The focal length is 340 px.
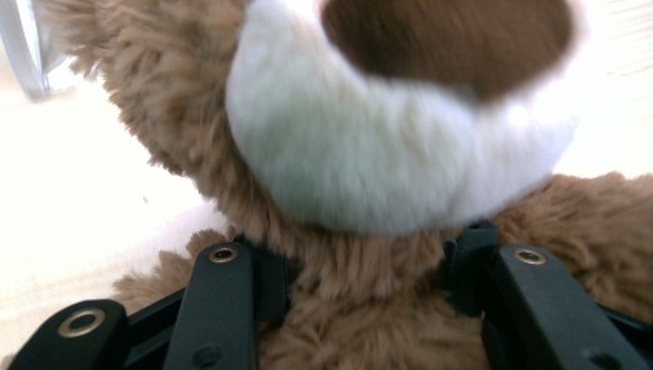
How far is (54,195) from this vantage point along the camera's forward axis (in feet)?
0.61

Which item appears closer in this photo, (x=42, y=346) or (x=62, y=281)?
(x=42, y=346)

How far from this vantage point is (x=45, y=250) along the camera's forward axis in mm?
176

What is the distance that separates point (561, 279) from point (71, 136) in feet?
0.81

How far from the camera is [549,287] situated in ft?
0.20

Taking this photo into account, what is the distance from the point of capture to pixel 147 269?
17.9 centimetres

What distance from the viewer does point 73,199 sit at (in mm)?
187

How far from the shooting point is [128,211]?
0.19 meters

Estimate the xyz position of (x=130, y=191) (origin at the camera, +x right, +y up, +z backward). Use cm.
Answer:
(-11.4, -0.4, -19.4)

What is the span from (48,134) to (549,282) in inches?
10.11

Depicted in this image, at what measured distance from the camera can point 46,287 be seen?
0.17m

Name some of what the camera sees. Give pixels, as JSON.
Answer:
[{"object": "white muzzle", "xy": [385, 145]}]

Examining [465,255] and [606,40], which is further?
[606,40]

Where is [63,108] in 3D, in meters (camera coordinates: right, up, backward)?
(-0.166, 0.048, -0.209)

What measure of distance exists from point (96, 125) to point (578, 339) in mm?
248

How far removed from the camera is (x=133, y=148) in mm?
204

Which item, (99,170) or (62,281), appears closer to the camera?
(62,281)

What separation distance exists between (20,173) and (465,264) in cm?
23.7
